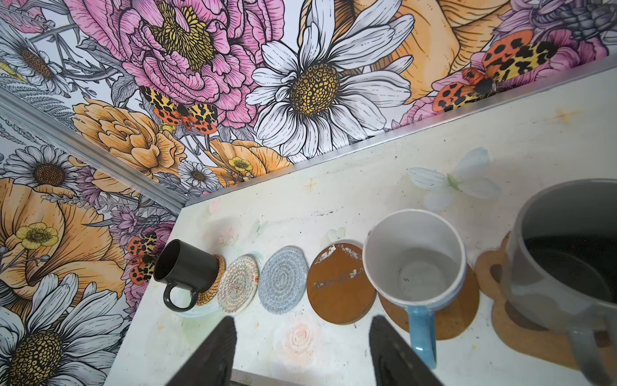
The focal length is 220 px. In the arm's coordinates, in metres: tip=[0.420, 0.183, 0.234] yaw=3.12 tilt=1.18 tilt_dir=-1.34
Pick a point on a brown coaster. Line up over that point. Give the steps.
Brown coaster: pixel (457, 314)
Spot straight below the gripper: (402, 355)
Offset right in the picture ≈ 0.068 m
Offset up in the picture ≈ 0.032 m
Picture right, in the arm's axes = (cos(yaw), sin(yaw)) = (cos(3.12), sin(3.12)) = (-1.000, 0.022)
Picture up, in the arm's axes = (-sin(yaw), cos(yaw)) = (-0.022, -1.000)
Move = offset right × picture right + offset up × picture up = 0.068 × (-1.000, 0.022) + 0.032 × (-0.022, -1.000) = (-0.069, -0.031) m
New position = tip + move = (0.420, 0.183) + (-0.069, -0.031) = (0.351, 0.152) m
Length of the move = √((-0.069)² + (-0.031)²) = 0.076 m
Lined up already (within 0.02 m)? 0.076 ≥ 0.02, so no
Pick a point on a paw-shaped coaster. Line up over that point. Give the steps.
Paw-shaped coaster: pixel (490, 270)
Spot straight below the gripper: (402, 355)
Offset right in the picture ≈ 0.116 m
Offset up in the picture ≈ 0.070 m
Picture right, in the arm's axes = (cos(yaw), sin(yaw)) = (cos(3.12), sin(3.12)) = (-1.000, 0.022)
Picture up, in the arm's axes = (-sin(yaw), cos(yaw)) = (-0.022, -1.000)
Move = offset right × picture right + offset up × picture up = 0.116 × (-1.000, 0.022) + 0.070 × (-0.022, -1.000) = (-0.118, -0.067) m
New position = tip + move = (0.420, 0.183) + (-0.118, -0.067) = (0.302, 0.116) m
Length of the move = √((-0.118)² + (-0.067)²) = 0.136 m
Lined up already (within 0.02 m)? 0.136 ≥ 0.02, so no
